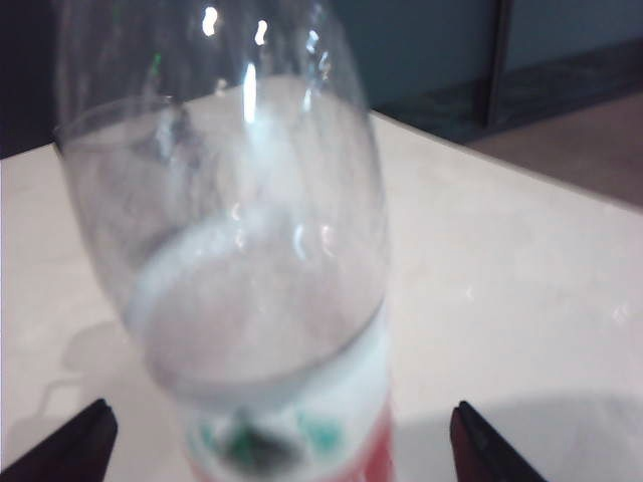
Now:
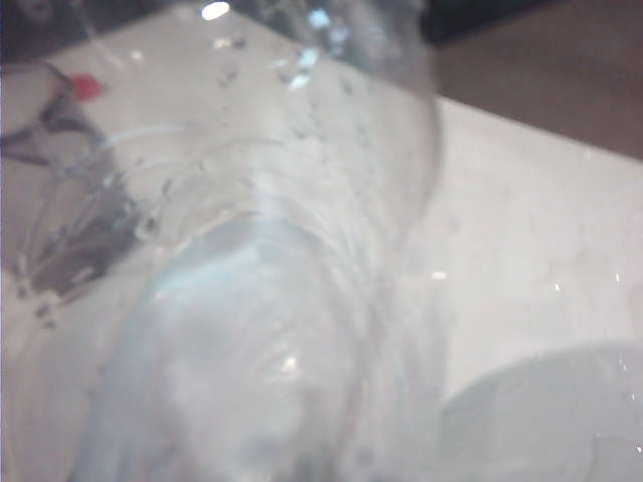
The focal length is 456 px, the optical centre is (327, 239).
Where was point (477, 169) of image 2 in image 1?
[507, 211]
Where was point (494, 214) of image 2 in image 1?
[517, 246]
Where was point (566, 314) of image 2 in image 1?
[569, 326]
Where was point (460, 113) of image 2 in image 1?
[498, 168]
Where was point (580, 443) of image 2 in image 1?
[566, 423]
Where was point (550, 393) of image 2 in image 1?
[545, 383]
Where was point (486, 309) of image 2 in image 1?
[498, 316]
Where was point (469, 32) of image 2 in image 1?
[537, 123]
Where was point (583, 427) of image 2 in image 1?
[571, 411]
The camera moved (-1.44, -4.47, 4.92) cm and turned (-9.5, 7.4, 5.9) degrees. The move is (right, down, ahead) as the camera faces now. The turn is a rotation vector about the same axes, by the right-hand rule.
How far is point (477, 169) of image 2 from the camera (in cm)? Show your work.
Same point in image 1: (507, 211)
Lens distortion: small
Without the rotation = (507, 211) rotated by (9.5, -7.4, -5.9) degrees = (438, 121)
Disparity in y = 121 - 169 = -48 px
Pixels from centre = 121 - 239 = -118 px
Depth = (focal length * move down - pixels from centre * move ahead) / disparity = (456 * (-4.47) - (-118) * 4.92) / (-48) = (-2038.32 - (-580.56)) / (-48) = -1457.76 / (-48) = 30.4 cm
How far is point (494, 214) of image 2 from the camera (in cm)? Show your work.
Same point in image 1: (517, 246)
Lens distortion: small
Without the rotation = (517, 246) rotated by (9.5, -7.4, -5.9) degrees = (449, 155)
Disparity in y = 155 - 214 = -59 px
Pixels from centre = 155 - 239 = -84 px
Depth = (focal length * move down - pixels from centre * move ahead) / disparity = (456 * (-4.47) - (-84) * 4.92) / (-59) = (-2038.32 - (-413.28)) / (-59) = -1625.04 / (-59) = 27.5 cm
